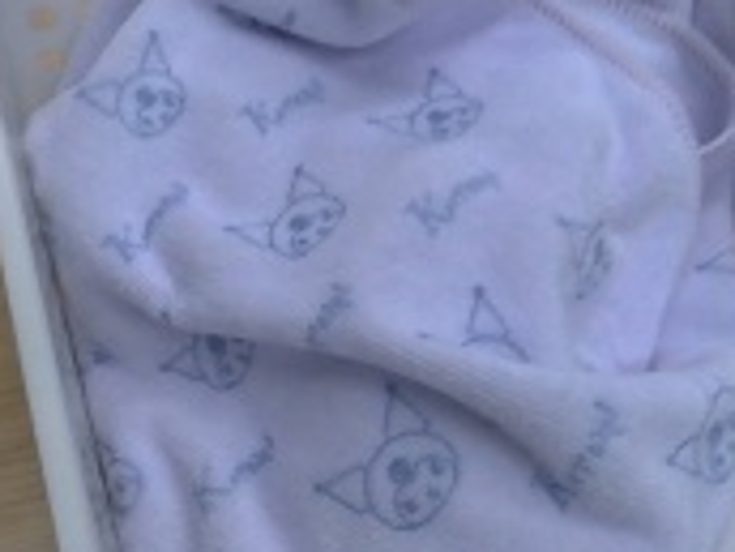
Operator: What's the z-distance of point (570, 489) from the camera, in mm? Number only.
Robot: 190
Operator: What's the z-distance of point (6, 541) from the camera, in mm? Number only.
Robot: 214
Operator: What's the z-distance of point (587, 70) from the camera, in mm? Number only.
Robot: 256
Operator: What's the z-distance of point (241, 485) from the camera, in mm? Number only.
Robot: 200
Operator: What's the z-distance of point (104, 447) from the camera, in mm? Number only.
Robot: 213
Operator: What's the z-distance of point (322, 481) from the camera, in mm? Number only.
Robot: 195
